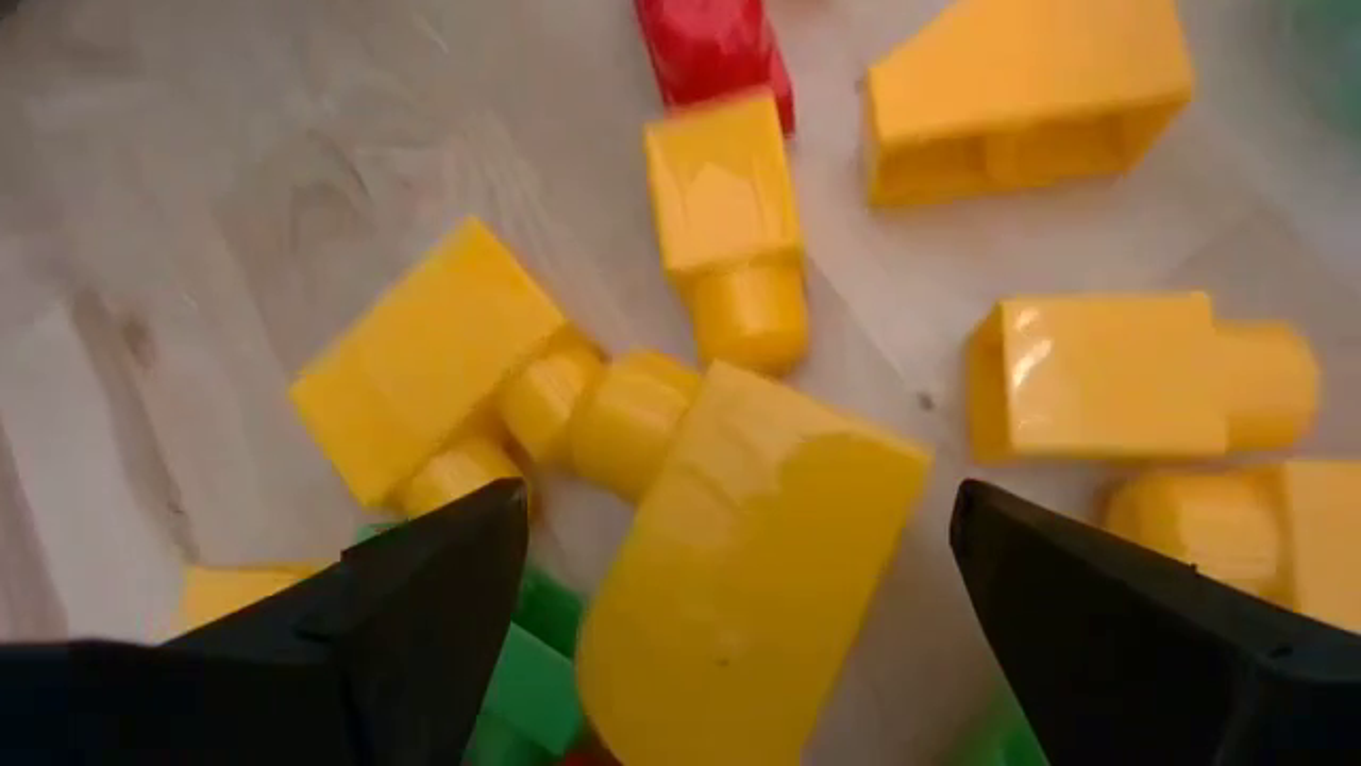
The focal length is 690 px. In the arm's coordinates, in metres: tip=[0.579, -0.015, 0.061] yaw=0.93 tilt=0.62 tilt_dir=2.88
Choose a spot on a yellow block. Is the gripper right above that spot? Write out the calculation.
Yellow block: pixel (732, 564)
Going straight down, the gripper lands at: (748, 503)
Error right in the picture ≈ -0.002 m
Error up in the picture ≈ -0.009 m
Picture right, in the arm's axes = (cos(yaw), sin(yaw)) = (cos(0.93), sin(0.93)) = (0.598, 0.802)
Picture up, in the arm's axes = (-sin(yaw), cos(yaw)) = (-0.802, 0.598)
Move = error right * picture right + error up * picture up = -0.002 * (0.598, 0.802) + (-0.009) * (-0.802, 0.598) = (0.006, -0.007) m
Goal = tip + move = (0.579, -0.015) + (0.006, -0.007) = (0.585, -0.022) m
Distance to move = sqrt(0.006^2 + (-0.007)^2) = 0.009 m
Lined up (within 0.02 m)? 0.009 < 0.02, so yes
